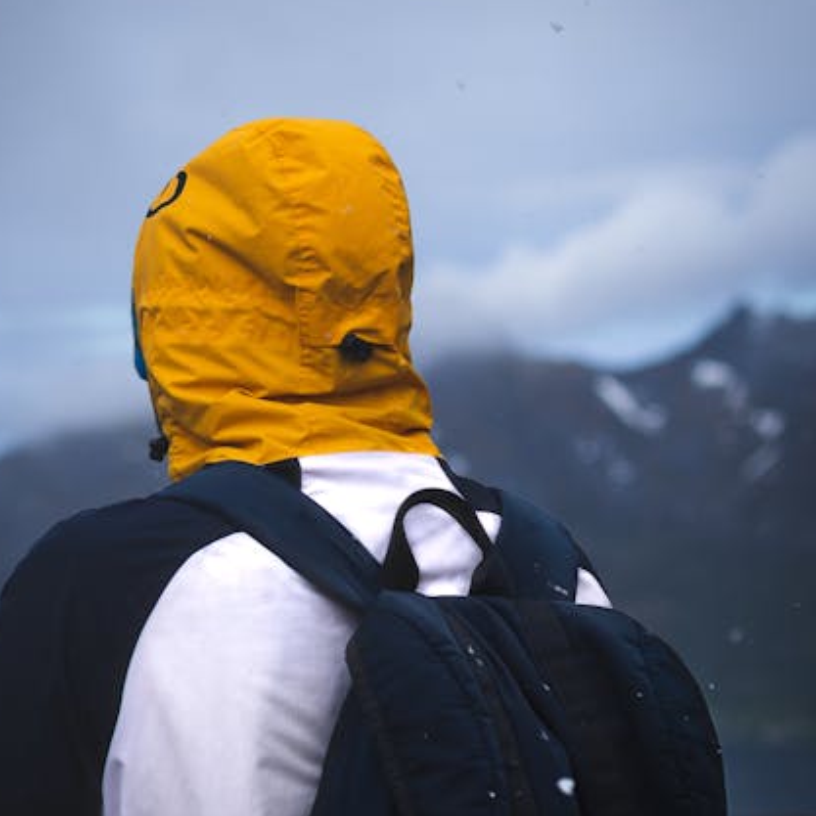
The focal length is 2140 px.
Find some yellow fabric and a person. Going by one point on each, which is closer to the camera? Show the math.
Yellow fabric: pixel (278, 300), depth ≈ 179.5 cm
Person: pixel (177, 629), depth ≈ 161.3 cm
Depths: 161.3 < 179.5
Closer to the camera: person
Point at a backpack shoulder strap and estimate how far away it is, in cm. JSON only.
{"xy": [286, 527], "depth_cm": 166.3}
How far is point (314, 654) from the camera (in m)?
1.634
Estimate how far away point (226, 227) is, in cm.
179.6
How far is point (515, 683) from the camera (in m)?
1.598
